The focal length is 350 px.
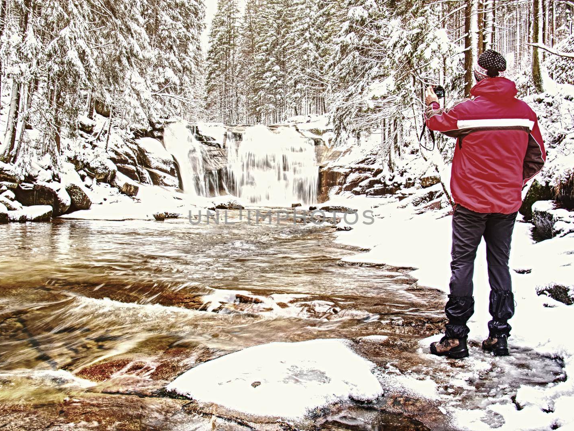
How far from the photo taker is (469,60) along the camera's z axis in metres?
8.66

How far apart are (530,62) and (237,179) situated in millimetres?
17465

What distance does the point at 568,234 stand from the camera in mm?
4782

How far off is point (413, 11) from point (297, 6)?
109ft

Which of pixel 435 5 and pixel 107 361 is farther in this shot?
pixel 435 5

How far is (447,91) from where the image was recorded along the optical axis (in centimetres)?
1264

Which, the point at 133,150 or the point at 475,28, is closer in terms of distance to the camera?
the point at 475,28

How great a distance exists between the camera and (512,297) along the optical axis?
9.09 ft

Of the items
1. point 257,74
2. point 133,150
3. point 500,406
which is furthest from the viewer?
point 257,74

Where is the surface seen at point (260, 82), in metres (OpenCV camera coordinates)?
(-3.21, -15.69, 41.57)

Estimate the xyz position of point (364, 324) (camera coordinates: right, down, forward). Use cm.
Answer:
(77, 108, 354)

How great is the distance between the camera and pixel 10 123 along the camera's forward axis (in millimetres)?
12976

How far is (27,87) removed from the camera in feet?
42.4

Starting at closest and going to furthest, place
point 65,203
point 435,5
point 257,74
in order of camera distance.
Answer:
point 435,5 < point 65,203 < point 257,74

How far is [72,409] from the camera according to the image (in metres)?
2.01

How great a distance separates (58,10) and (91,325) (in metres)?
14.3

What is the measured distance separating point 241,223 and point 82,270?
820 centimetres

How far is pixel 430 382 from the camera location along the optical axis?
229 centimetres

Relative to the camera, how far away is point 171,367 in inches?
102

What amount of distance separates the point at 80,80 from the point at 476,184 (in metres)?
15.1

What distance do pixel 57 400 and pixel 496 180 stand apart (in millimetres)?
3324

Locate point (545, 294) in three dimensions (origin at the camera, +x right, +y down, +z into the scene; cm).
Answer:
(254, 78, 352)

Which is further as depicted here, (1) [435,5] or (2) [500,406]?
(1) [435,5]
